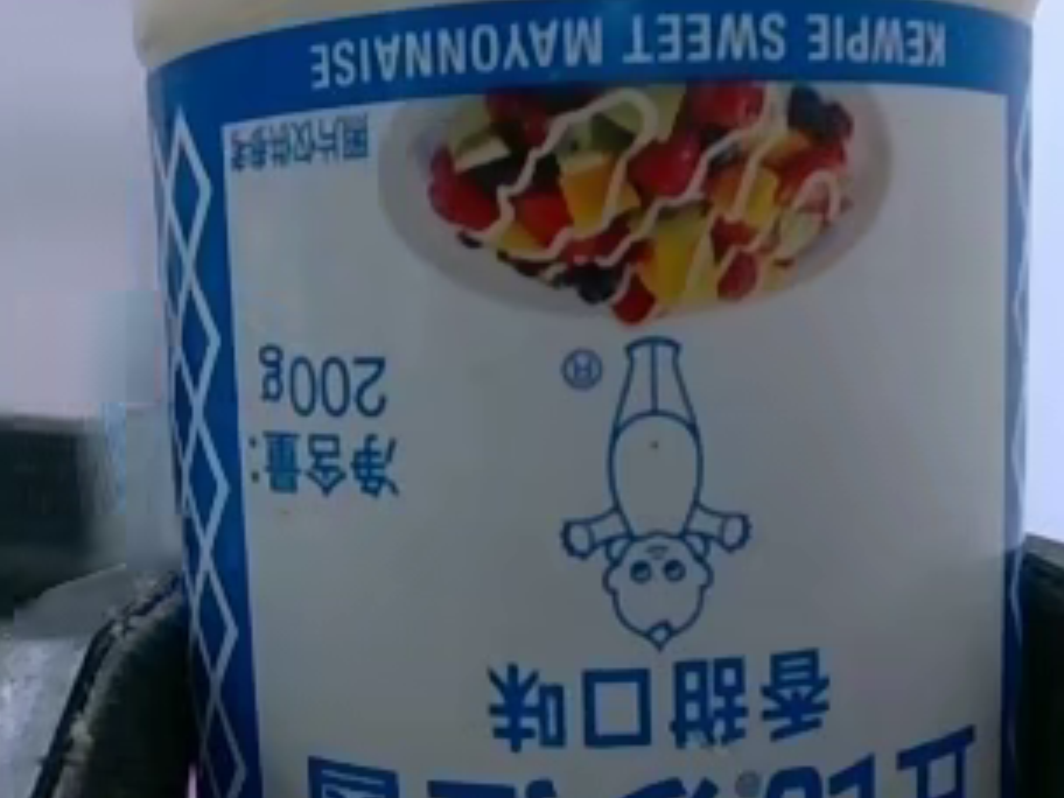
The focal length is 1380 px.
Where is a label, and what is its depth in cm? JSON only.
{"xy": [596, 316], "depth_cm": 7.3}
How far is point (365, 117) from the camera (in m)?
0.074
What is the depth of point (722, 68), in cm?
7.1
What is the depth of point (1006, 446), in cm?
8.4
